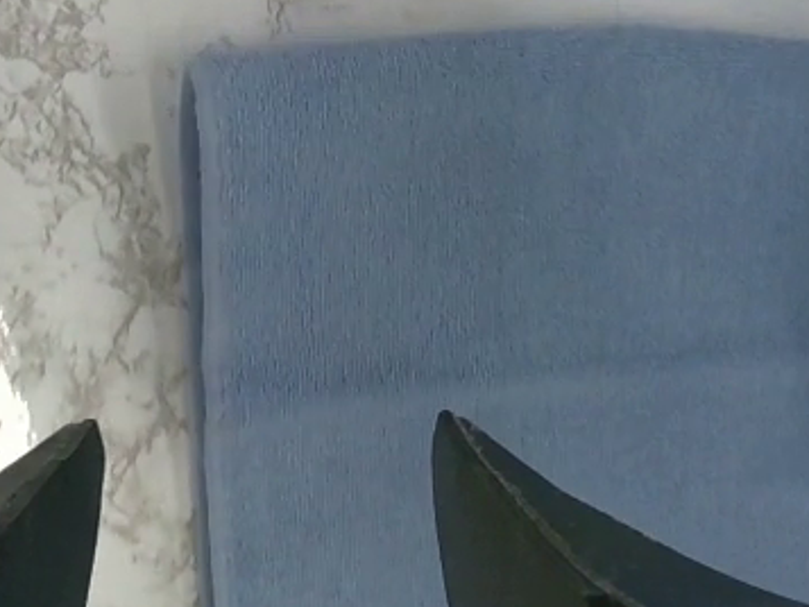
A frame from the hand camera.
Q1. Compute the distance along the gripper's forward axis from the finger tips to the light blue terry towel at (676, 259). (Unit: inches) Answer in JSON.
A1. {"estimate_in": 4.3}

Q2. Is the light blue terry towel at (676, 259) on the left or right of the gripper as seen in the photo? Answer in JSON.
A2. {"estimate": "right"}

